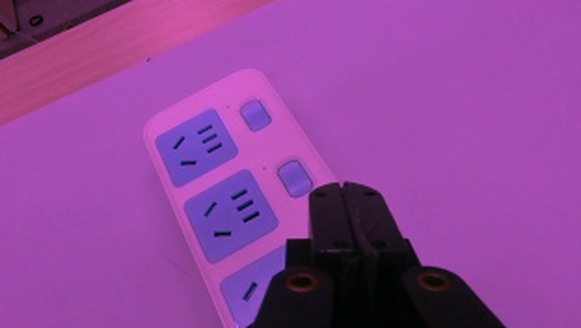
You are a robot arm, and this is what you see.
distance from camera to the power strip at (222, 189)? Estimated at 185mm.
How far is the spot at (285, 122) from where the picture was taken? The camera is 198mm from the spot at (285, 122).
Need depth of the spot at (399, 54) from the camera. Approximately 243mm.
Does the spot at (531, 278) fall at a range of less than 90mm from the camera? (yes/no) No
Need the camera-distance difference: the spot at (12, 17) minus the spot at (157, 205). 1293mm behind.
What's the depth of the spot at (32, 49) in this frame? Depth: 344mm.
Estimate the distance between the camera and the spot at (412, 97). Somewhere near 227mm.
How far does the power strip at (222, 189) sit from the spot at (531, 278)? Straight line: 143mm.
